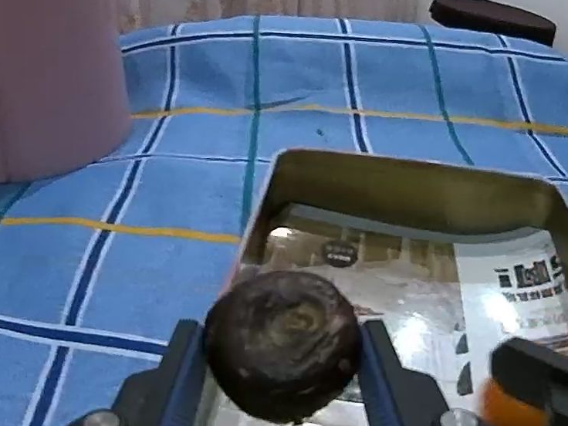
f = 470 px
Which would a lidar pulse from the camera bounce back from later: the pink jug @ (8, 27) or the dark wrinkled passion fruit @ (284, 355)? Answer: the pink jug
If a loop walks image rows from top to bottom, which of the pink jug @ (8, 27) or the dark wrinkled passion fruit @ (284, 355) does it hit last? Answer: the dark wrinkled passion fruit
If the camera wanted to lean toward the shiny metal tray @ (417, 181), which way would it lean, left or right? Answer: right
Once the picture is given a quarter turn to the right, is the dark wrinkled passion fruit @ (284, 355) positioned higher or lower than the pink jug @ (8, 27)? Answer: lower
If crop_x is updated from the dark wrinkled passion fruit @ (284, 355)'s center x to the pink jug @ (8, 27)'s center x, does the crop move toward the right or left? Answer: left
